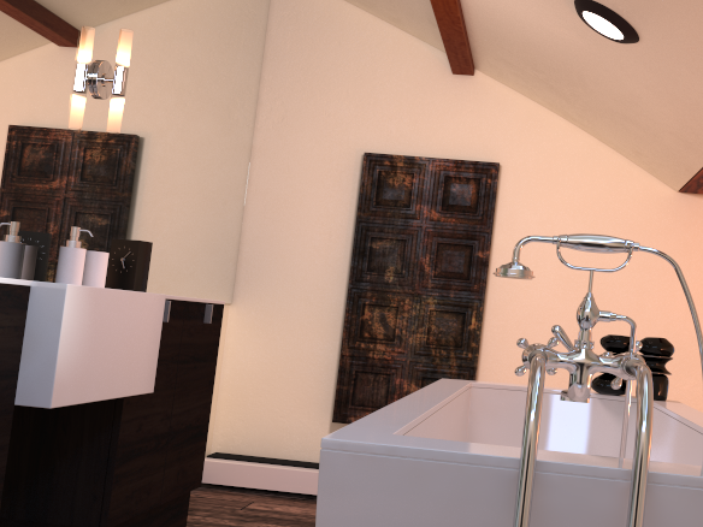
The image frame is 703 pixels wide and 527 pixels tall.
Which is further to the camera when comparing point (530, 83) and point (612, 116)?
point (530, 83)

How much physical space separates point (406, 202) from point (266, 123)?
2.63ft

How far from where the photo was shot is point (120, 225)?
374 cm

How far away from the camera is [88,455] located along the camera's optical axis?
2958mm

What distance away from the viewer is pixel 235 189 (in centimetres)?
502

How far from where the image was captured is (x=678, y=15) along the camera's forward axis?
283 cm

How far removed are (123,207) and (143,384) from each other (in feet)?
3.45

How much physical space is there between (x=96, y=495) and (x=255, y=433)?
2191 millimetres

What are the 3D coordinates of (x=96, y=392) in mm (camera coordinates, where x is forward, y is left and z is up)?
(2560, 594, -304)

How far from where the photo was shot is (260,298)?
516cm

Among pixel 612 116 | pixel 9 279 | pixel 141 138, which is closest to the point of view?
pixel 9 279

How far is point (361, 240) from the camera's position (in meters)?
5.03

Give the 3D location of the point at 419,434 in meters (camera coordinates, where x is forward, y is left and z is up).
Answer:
(2.08, -0.13, -0.34)

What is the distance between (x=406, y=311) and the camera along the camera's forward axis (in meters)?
4.97

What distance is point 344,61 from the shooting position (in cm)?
520

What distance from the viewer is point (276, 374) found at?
5.12 metres

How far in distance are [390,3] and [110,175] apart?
173 cm

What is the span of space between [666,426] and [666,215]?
6.88ft

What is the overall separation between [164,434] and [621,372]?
6.18 feet

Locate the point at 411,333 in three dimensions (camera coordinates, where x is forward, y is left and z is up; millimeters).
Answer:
(4958, -279, -328)

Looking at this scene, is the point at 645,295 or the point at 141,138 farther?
the point at 645,295

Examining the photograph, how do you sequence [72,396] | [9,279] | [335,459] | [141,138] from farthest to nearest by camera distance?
1. [141,138]
2. [72,396]
3. [9,279]
4. [335,459]

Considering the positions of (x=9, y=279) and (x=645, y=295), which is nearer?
(x=9, y=279)
